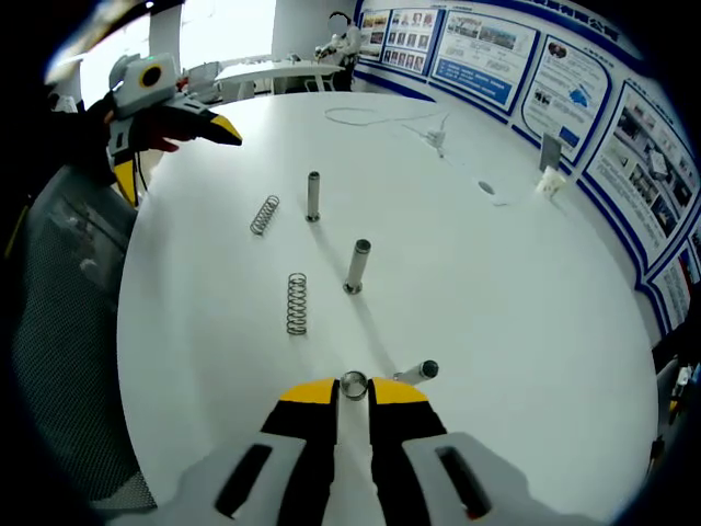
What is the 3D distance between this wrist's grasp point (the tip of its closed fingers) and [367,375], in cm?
4.2

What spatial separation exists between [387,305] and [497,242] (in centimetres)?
20.5

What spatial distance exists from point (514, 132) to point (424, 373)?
231.1 centimetres

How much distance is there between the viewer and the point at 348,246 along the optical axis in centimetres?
23.4

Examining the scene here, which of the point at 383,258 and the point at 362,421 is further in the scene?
the point at 383,258

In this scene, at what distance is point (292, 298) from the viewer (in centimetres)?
19.1

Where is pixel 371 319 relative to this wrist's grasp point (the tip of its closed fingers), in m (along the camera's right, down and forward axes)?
(0.011, -0.021, 0.065)

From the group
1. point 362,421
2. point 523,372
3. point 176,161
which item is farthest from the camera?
point 176,161

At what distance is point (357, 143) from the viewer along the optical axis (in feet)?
1.266

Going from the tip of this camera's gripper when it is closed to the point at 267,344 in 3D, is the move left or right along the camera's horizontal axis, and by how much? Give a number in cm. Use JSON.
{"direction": "left", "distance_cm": 7.2}

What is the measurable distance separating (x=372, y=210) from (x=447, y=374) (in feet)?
0.649

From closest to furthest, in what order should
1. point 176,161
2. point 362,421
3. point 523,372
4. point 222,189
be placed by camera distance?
point 362,421 < point 523,372 < point 222,189 < point 176,161

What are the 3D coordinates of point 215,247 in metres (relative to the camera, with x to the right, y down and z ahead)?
(-0.145, -0.025, 0.209)

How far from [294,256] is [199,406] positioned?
0.160 metres

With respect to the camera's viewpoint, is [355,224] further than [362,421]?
Yes

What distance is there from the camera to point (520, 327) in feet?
0.675

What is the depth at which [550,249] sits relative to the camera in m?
0.307

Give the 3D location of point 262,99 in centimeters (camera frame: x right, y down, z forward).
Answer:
(-30.3, -56.5, 55.9)

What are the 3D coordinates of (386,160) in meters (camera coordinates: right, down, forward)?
(0.054, -0.187, 0.358)

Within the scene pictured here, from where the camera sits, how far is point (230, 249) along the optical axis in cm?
21.0

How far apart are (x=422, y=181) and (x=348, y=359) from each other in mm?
291

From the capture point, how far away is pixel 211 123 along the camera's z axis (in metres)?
0.173

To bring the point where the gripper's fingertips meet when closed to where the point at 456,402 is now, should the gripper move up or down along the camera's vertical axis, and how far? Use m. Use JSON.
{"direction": "down", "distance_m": 0.048}

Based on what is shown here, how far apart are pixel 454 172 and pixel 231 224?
38.3cm

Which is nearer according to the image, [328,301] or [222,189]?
[328,301]

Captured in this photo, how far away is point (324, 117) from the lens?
45.9 cm

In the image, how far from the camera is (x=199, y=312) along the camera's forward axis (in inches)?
6.57
